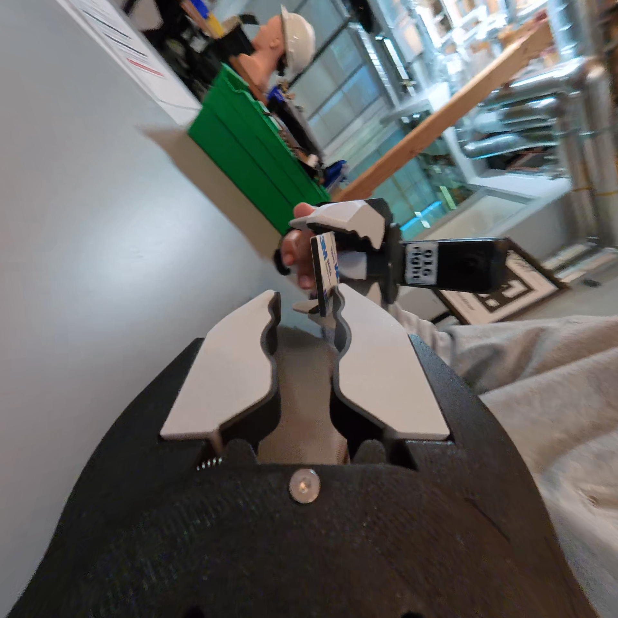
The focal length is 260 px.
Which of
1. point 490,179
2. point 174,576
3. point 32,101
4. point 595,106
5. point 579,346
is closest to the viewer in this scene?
point 174,576

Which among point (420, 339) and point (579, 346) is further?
point (579, 346)

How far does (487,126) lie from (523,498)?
4.252 meters

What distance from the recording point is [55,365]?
0.107 meters

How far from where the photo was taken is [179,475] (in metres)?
0.055

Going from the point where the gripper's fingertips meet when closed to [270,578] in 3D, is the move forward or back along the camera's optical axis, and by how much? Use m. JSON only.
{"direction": "back", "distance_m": 0.105}

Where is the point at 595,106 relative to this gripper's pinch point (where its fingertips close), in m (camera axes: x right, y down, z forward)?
(1.954, -1.367, 1.620)

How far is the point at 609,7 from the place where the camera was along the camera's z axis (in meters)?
1.858

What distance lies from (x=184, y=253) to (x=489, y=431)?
0.228 metres

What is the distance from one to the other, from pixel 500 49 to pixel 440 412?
4.473m

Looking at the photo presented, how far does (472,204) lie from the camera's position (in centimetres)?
362.9

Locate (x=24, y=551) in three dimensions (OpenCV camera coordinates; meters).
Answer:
(-0.084, 0.071, 0.076)

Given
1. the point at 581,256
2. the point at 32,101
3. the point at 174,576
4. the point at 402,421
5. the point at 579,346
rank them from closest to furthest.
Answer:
the point at 174,576, the point at 402,421, the point at 32,101, the point at 579,346, the point at 581,256

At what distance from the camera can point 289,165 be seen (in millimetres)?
406

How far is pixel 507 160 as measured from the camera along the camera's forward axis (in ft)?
11.509

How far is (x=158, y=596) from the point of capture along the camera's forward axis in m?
0.038

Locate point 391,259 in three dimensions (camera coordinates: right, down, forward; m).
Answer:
(0.072, -0.043, 0.226)

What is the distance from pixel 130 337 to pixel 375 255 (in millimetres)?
185

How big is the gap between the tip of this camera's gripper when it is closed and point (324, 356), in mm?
199

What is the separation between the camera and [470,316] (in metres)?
0.805

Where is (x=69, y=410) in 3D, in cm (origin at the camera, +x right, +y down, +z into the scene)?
(-9.4, 4.0, 10.2)

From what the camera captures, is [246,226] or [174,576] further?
[246,226]

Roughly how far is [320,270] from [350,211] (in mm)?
51

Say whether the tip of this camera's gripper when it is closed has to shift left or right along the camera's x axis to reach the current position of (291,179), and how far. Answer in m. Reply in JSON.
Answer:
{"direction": "left", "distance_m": 0.027}

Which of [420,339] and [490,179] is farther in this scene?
[490,179]

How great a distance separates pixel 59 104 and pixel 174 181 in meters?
0.093

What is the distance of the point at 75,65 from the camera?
9.71 inches
